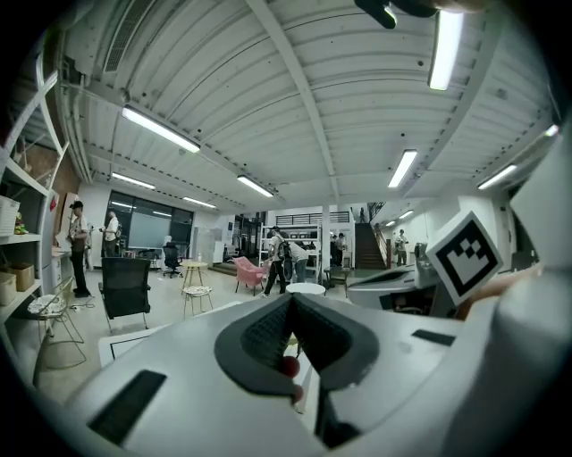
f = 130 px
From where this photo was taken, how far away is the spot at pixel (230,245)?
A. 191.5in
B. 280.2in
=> A. 191.5in
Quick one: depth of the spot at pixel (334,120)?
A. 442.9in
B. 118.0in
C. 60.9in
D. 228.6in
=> C. 60.9in
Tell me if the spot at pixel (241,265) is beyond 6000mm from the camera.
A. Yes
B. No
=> B. No
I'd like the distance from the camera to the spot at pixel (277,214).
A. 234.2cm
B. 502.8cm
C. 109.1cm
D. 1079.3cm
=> B. 502.8cm
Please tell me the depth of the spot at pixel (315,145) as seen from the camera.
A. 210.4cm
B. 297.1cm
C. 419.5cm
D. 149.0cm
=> A. 210.4cm
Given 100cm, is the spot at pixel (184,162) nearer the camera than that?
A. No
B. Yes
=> A. No
